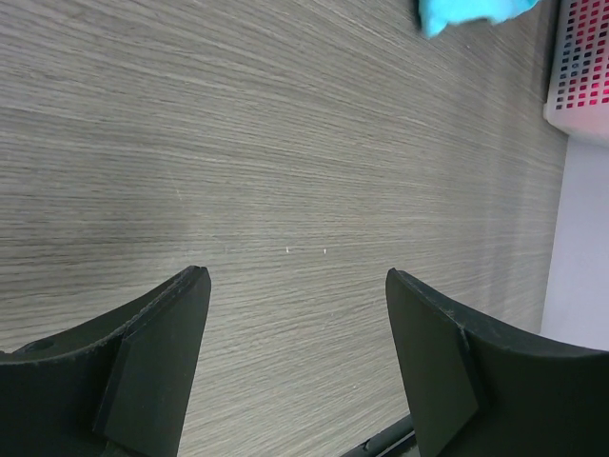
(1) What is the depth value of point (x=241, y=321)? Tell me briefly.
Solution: About 0.220 meters from the camera.
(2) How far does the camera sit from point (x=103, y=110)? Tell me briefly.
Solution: About 0.157 meters.
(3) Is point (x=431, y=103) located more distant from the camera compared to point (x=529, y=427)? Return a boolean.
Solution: true
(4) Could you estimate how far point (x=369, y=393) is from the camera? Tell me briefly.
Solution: 0.322 meters, roughly.
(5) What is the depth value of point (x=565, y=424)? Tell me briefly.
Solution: Somewhere near 0.054 meters.
